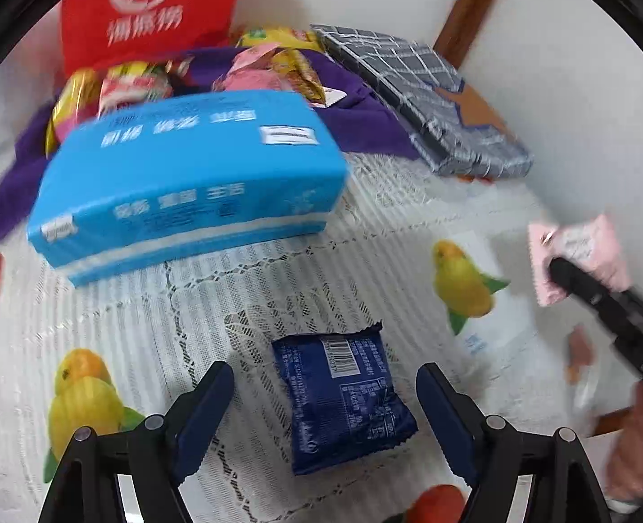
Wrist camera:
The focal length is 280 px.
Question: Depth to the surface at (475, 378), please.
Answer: 14 cm

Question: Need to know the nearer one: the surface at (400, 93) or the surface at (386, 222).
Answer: The surface at (386, 222)

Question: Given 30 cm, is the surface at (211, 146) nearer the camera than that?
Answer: Yep

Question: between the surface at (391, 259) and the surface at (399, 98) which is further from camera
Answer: The surface at (399, 98)

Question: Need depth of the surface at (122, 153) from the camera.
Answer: 10 cm

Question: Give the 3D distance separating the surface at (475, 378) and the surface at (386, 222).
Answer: 12 cm

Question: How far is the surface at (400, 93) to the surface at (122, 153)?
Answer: 26 cm

